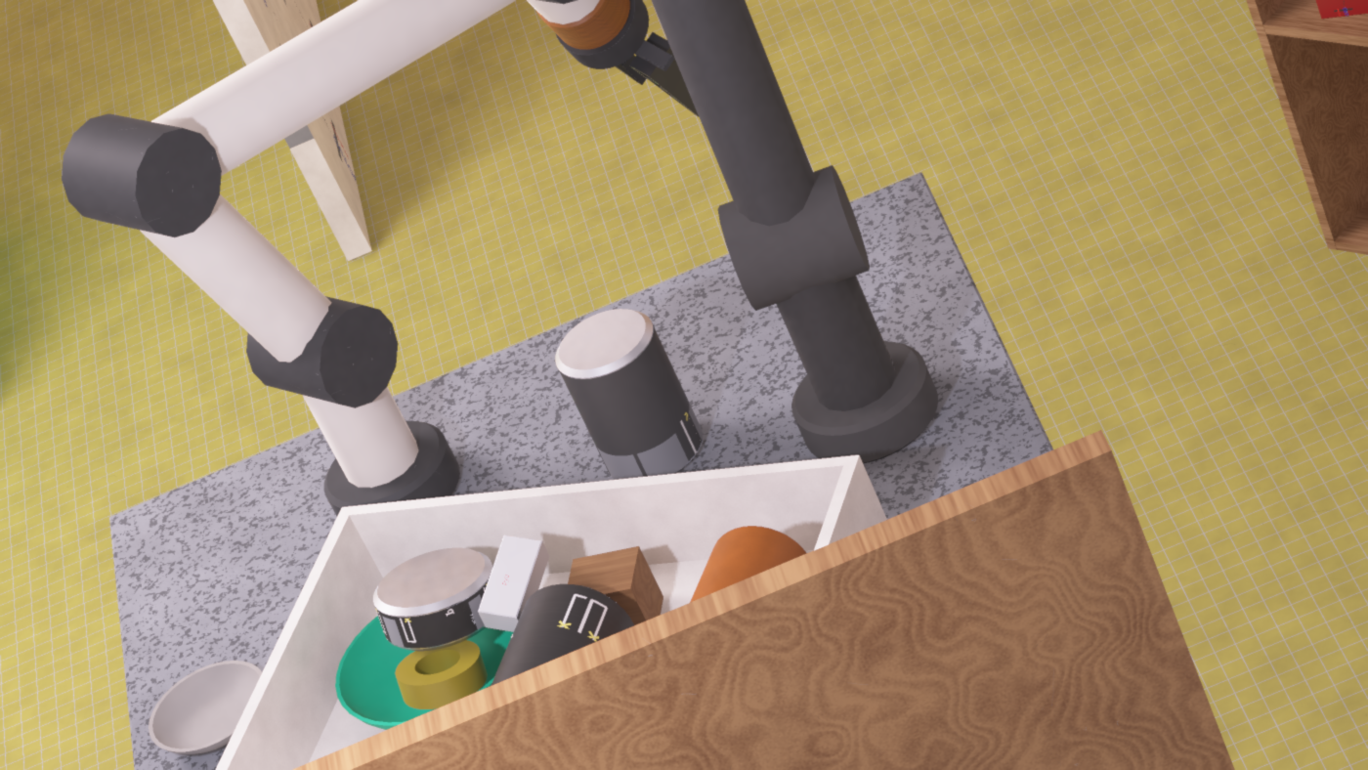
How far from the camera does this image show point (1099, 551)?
6.752ft

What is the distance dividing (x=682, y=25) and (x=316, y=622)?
49.5 centimetres

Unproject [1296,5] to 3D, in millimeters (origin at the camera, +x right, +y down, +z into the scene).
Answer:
(643, -399, 4011)

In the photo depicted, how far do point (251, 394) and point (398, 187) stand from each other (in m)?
0.410

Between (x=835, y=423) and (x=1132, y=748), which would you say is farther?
(x=835, y=423)

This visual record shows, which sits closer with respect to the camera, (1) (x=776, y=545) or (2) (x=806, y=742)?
(2) (x=806, y=742)

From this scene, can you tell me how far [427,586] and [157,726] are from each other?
0.796 ft

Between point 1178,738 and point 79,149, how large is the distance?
0.901m

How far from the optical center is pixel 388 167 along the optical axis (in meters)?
5.052

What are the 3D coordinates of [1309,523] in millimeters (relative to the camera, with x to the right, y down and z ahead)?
(630, 139, 3845)

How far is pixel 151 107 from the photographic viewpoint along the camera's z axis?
5.419 meters

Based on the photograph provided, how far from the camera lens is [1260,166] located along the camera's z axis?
4.348 m

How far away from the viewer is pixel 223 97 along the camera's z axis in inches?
102.93

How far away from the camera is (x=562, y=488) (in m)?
2.637

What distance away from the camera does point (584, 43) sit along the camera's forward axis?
2.826 m

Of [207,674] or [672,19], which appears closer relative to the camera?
[672,19]

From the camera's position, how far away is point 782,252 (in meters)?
2.567
